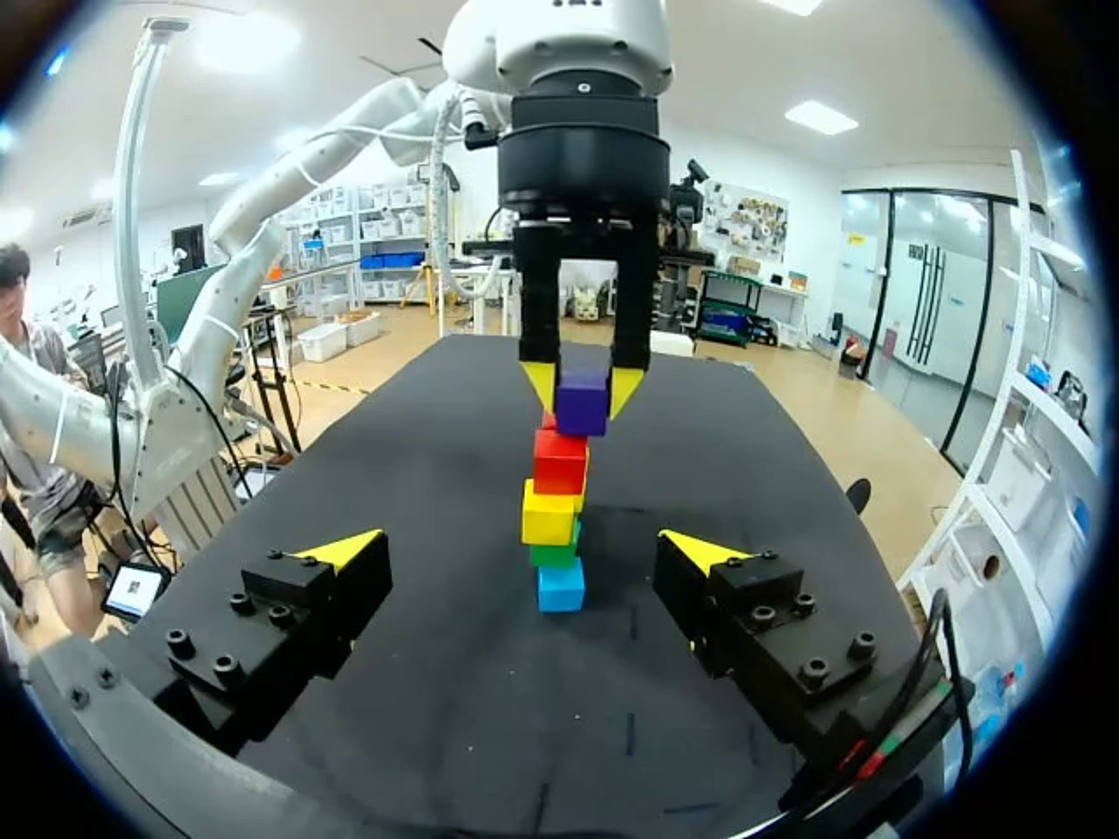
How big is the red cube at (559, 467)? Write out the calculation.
Real size ≈ 3.5 cm
Edges: (558, 493), (561, 435)
Size in pixels = sqrt((561 - 558)^2 + (493 - 435)^2) = 58 px
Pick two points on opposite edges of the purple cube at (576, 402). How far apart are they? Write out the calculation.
Real size ≈ 3.1 cm
Edges: (555, 402), (609, 402)
Size in pixels = 609 - 555 = 54 px
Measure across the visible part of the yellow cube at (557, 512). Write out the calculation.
Real size ≈ 3.1 cm
Edges: (523, 512), (576, 512)
Size in pixels = 576 - 523 = 53 px
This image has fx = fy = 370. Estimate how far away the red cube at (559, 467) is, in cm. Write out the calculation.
Distance from the camera = focal length * real size / size in pixels = 370 * 3.5 / 58 = 22.3 cm
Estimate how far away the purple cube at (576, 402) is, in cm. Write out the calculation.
Distance from the camera = focal length * real size / size in pixels = 370 * 3.1 / 54 = 21.2 cm
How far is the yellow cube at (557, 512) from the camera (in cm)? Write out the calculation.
Distance from the camera = focal length * real size / size in pixels = 370 * 3.1 / 53 = 21.6 cm
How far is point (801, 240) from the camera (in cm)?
366.1
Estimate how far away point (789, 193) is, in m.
3.44
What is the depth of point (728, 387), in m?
0.61
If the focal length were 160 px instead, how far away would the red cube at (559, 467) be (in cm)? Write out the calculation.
Distance from the camera = focal length * real size / size in pixels = 160 * 3.5 / 58 = 9.7 cm
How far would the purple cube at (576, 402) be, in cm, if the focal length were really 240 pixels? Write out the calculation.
Distance from the camera = focal length * real size / size in pixels = 240 * 3.1 / 54 = 13.8 cm
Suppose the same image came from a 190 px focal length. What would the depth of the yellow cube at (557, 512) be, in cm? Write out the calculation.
Distance from the camera = focal length * real size / size in pixels = 190 * 3.1 / 53 = 11.1 cm
